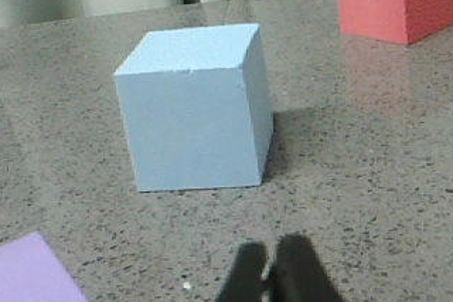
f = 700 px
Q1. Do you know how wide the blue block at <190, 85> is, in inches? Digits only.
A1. 2.9

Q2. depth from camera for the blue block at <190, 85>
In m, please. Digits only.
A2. 0.307

